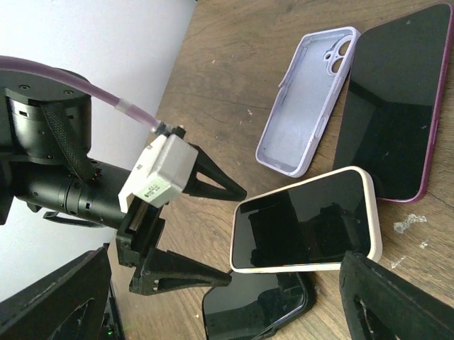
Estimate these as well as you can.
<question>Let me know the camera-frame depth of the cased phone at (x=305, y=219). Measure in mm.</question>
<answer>231 mm</answer>
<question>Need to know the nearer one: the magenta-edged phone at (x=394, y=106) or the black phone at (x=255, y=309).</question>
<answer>The magenta-edged phone</answer>
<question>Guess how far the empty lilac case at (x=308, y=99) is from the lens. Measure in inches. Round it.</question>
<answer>11 in</answer>
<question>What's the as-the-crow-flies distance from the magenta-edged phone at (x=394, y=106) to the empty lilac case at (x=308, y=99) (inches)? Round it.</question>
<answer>4 in</answer>
